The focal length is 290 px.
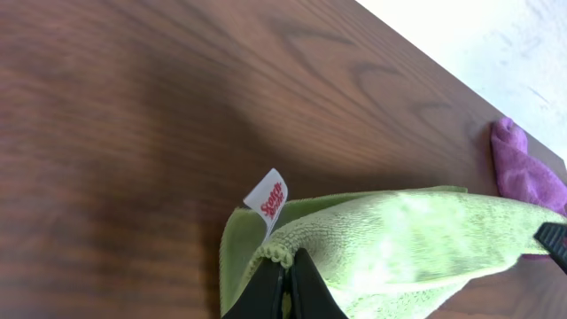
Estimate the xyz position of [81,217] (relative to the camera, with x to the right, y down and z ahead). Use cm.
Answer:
(-9.7, 2.7, 13.5)

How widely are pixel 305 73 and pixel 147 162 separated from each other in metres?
0.15

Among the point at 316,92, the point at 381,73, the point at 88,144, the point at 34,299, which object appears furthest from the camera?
the point at 381,73

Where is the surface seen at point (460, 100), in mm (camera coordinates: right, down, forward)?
(273, -93, 446)

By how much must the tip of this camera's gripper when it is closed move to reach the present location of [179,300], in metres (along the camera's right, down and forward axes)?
(-0.055, 0.040, 0.055)

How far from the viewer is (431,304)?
9.22 inches

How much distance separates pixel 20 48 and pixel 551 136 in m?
0.93

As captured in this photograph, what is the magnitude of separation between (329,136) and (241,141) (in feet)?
0.28

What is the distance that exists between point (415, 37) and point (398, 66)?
0.333ft

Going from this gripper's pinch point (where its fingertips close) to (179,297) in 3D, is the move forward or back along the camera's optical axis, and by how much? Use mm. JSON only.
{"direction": "forward", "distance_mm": 56}

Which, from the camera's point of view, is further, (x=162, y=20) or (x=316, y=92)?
(x=316, y=92)

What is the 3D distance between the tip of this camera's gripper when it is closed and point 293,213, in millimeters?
107

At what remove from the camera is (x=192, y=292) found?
6.12 inches

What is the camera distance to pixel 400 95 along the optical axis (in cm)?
33.9

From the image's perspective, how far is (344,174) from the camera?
0.25 metres

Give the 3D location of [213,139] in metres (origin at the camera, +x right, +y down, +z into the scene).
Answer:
(-0.046, -0.013, 0.185)

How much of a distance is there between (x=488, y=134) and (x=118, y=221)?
0.55m

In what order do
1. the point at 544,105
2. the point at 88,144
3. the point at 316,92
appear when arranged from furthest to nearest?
the point at 544,105 > the point at 316,92 > the point at 88,144

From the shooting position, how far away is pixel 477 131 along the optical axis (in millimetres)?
458

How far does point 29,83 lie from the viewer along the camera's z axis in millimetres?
135

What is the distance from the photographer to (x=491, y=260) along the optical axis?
22.3 cm

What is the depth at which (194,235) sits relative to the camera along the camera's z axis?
16.3cm

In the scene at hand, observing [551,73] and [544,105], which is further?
[544,105]

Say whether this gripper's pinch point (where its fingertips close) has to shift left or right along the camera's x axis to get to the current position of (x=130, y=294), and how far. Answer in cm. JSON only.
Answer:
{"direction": "left", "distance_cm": 7.5}

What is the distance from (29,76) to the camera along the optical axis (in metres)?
0.14

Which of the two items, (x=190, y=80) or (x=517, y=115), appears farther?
(x=517, y=115)

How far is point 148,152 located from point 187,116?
0.110ft
